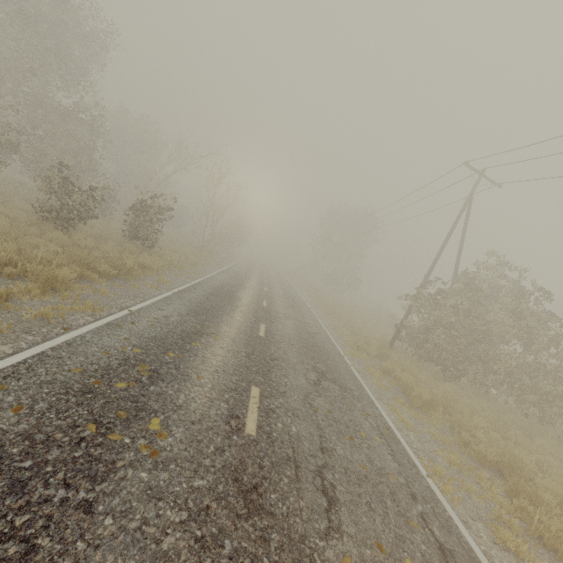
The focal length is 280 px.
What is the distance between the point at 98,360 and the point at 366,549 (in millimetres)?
4696

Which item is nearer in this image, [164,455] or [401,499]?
[164,455]

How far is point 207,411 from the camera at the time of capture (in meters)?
4.49

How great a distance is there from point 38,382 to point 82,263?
6451mm

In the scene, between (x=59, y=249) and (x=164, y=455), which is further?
(x=59, y=249)

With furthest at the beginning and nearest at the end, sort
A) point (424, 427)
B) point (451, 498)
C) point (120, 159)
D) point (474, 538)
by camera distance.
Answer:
point (120, 159), point (424, 427), point (451, 498), point (474, 538)

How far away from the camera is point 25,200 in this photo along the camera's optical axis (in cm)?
1611

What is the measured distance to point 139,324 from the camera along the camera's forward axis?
266 inches

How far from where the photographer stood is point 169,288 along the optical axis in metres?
11.5

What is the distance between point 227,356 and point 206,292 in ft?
20.2

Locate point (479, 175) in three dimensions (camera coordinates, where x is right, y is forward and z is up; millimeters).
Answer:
(11826, 16781, 6319)

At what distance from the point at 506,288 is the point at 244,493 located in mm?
17804

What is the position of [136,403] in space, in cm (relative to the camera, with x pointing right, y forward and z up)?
(-209, 407, -176)

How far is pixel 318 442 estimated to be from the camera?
4.90 metres

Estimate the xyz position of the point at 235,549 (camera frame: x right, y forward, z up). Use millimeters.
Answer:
(-439, 2676, -2546)

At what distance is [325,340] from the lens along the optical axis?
1265 cm

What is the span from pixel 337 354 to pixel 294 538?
8568mm

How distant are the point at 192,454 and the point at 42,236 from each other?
1141 cm

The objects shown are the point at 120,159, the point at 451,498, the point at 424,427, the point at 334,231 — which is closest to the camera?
the point at 451,498

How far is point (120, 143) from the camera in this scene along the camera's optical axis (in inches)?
1257

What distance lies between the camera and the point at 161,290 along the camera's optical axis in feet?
35.0

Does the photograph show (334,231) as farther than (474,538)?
Yes
